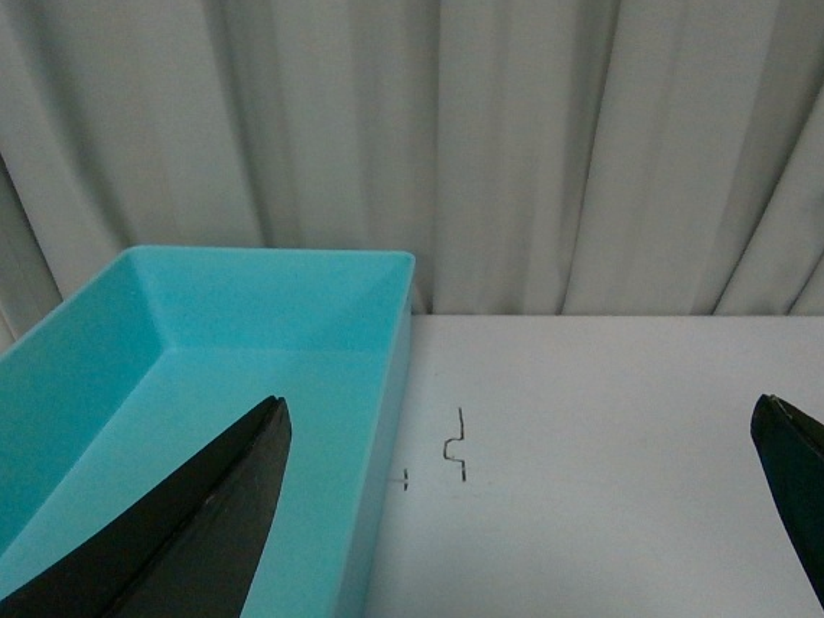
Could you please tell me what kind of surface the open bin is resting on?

A plain white tabletop.

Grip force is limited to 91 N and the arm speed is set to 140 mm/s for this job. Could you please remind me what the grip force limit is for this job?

The grip force limit for this job is 91 N.

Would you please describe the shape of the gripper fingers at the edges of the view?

They are long and taper towards narrow, rounded tips.

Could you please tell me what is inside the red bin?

The bin is turquoise, not red, and it looks empty.

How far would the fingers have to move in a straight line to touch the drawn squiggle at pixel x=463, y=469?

33.0 cm

